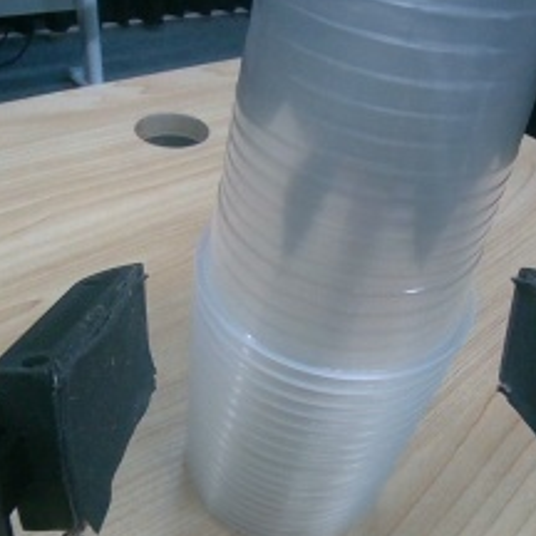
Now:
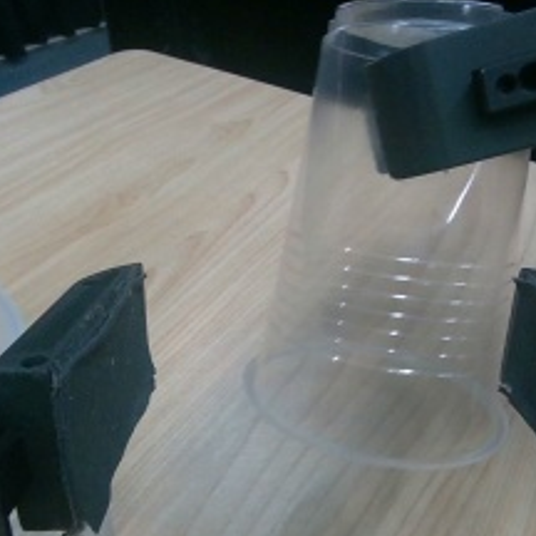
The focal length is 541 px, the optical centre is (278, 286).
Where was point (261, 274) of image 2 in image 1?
[480, 274]
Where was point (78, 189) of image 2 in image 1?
hidden
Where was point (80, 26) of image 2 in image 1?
[216, 7]
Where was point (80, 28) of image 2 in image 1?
[216, 9]
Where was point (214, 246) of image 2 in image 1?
hidden
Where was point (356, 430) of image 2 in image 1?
out of view
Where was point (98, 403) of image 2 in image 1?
on the gripper
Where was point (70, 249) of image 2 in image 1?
hidden
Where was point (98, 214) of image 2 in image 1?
hidden
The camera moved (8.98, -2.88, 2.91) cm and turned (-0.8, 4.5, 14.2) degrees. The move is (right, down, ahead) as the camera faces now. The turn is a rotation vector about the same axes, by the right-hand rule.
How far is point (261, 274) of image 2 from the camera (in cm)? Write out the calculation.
Same point in image 1: (480, 274)
Lens distortion: small
Without the rotation = (480, 274) rotated by (0.8, -4.5, -14.2) degrees = (424, 224)
Shift in x = 424 - 261 = 163 px
Pixels from centre = 424 - 278 = 146 px
Depth = (focal length * move right - pixels from centre * move ahead) / shift = (541 * 8.98 - 146 * 2.91) / 163 = (4858.18 - 424.86) / 163 = 4433.32 / 163 = 27.2 cm
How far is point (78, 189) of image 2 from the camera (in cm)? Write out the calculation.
Same point in image 1: hidden, so can't triangulate
Estimated depth ~ 33.1 cm
